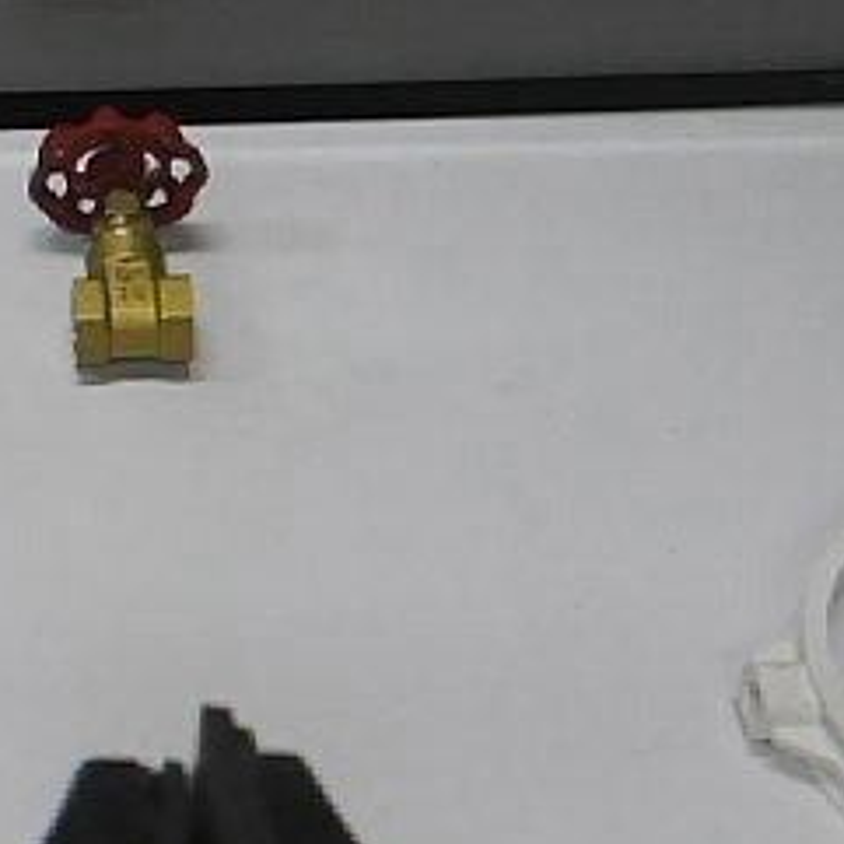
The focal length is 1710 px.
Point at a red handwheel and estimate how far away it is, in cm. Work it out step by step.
Location: (106, 152)
Opposite edges: (34, 176), (201, 156)
Apparent size = √((201 - 34)² + (176 - 156)²) = 168 px
True size ≈ 5.0 cm
Depth = focal length · true size / apparent size = 1710 · 5.0 / 168 = 50.9 cm
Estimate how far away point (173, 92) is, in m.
0.572
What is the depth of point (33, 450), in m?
0.463
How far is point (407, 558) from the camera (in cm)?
44.0
